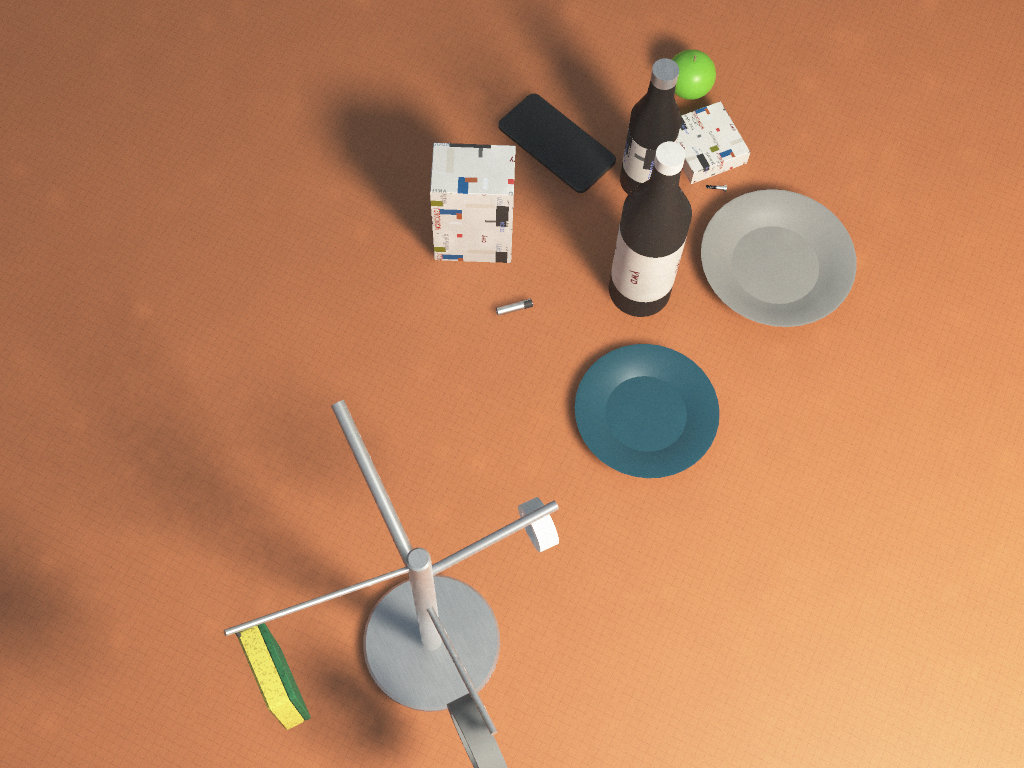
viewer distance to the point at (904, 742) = 1.46 m
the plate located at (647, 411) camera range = 1.60 m
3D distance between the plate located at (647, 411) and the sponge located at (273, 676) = 0.64 m
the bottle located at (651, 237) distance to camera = 1.47 m
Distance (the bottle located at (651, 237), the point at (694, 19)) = 0.49 m
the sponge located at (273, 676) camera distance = 1.11 m
